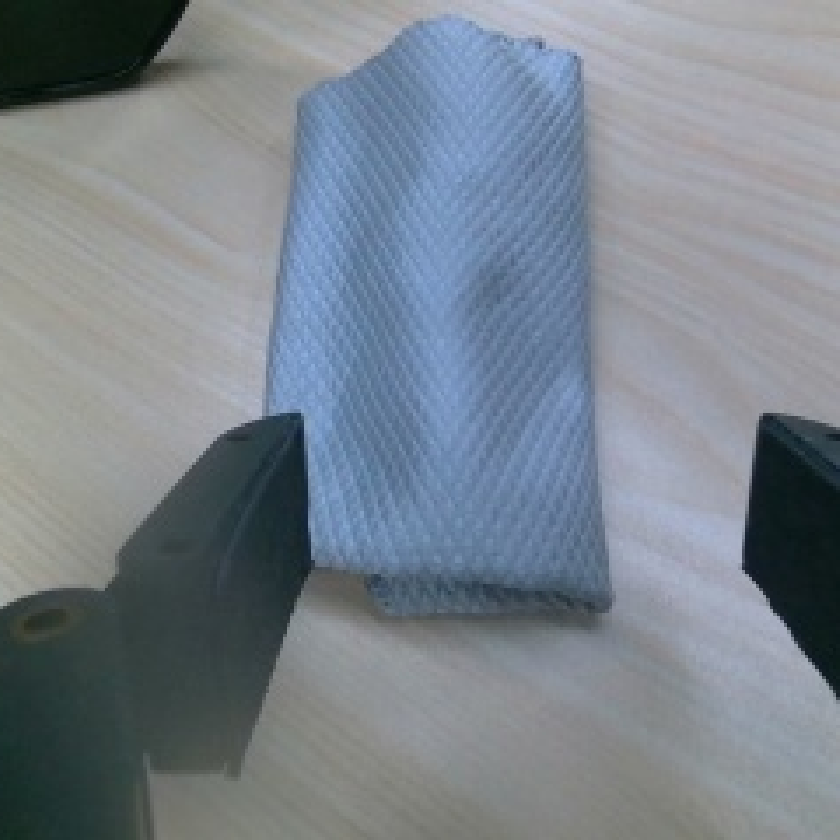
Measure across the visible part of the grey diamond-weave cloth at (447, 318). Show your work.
Actual span ≈ 6.6 cm
Opposite edges: (273, 328), (584, 311)
Apparent span = √((584 - 273)² + (328 - 311)²) = 311 px
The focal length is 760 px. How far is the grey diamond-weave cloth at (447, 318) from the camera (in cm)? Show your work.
Distance = focal length × actual span / apparent span = 760 × 6.6 / 311 = 16.1 cm
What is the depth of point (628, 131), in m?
0.19
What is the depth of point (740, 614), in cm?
14.1
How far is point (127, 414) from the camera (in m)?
0.17
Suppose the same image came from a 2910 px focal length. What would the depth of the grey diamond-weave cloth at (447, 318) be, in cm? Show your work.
Distance = focal length × actual span / apparent span = 2910 × 6.6 / 311 = 61.8 cm
